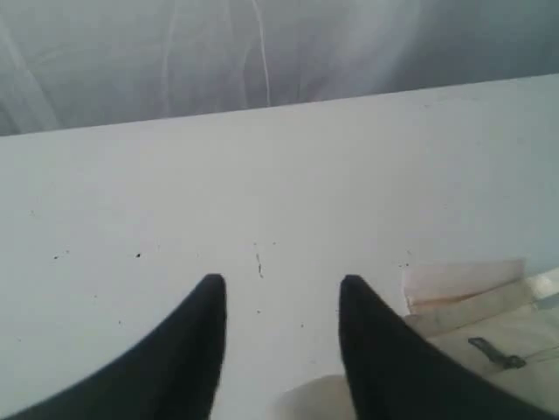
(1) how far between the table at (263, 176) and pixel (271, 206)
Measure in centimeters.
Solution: 5.5 cm.
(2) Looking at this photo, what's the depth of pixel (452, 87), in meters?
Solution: 0.691 m.
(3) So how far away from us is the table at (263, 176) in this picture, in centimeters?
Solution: 53.9 cm.
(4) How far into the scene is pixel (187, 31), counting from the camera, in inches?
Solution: 21.0 in.
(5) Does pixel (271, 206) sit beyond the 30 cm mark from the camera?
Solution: Yes.
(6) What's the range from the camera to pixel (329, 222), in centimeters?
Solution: 47.5 cm.
